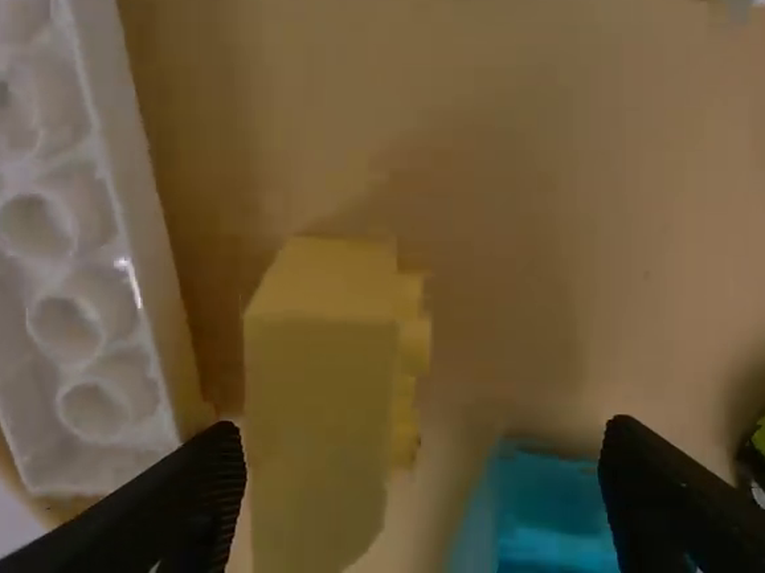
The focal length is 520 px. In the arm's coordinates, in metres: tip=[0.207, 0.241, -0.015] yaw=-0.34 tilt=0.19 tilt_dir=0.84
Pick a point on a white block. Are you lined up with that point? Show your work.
White block: pixel (98, 241)
Spot straight below the gripper: (419, 407)
Error right in the image: about -0.052 m
Error up in the image: about 0.040 m
Image right, in the arm's axes = (cos(yaw), sin(yaw)) = (cos(-0.34), sin(-0.34)) = (0.943, -0.333)
Image up, in the arm's axes = (-sin(yaw), cos(yaw)) = (0.333, 0.943)
Move = error right * image right + error up * image up = -0.052 * (0.943, -0.333) + 0.040 * (0.333, 0.943) = (-0.036, 0.055) m
Goal = tip + move = (0.207, 0.241) + (-0.036, 0.055) = (0.171, 0.296) m
Distance to move = sqrt((-0.036)^2 + 0.055^2) = 0.066 m
Lined up (within 0.02 m)? 0.066 >= 0.02, so no
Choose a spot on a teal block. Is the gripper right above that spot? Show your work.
Teal block: pixel (551, 515)
Spot straight below the gripper: (419, 407)
Error right in the image: about 0.025 m
Error up in the image: about -0.016 m
Image right, in the arm's axes = (cos(yaw), sin(yaw)) = (cos(-0.34), sin(-0.34)) = (0.943, -0.333)
Image up, in the arm's axes = (-sin(yaw), cos(yaw)) = (0.333, 0.943)
Move = error right * image right + error up * image up = 0.025 * (0.943, -0.333) + (-0.016) * (0.333, 0.943) = (0.018, -0.023) m
Goal = tip + move = (0.207, 0.241) + (0.018, -0.023) = (0.225, 0.218) m
Distance to move = sqrt(0.018^2 + (-0.023)^2) = 0.029 m
Lined up (within 0.02 m)? 0.029 >= 0.02, so no
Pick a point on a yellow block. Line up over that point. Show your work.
Yellow block: pixel (320, 401)
Spot straight below the gripper: (419, 407)
Error right in the image: about -0.016 m
Error up in the image: about 0.021 m
Image right, in the arm's axes = (cos(yaw), sin(yaw)) = (cos(-0.34), sin(-0.34)) = (0.943, -0.333)
Image up, in the arm's axes = (-sin(yaw), cos(yaw)) = (0.333, 0.943)
Move = error right * image right + error up * image up = -0.016 * (0.943, -0.333) + 0.021 * (0.333, 0.943) = (-0.008, 0.025) m
Goal = tip + move = (0.207, 0.241) + (-0.008, 0.025) = (0.199, 0.266) m
Distance to move = sqrt((-0.008)^2 + 0.025^2) = 0.026 m
Lined up already (within 0.02 m)? 0.026 >= 0.02, so no
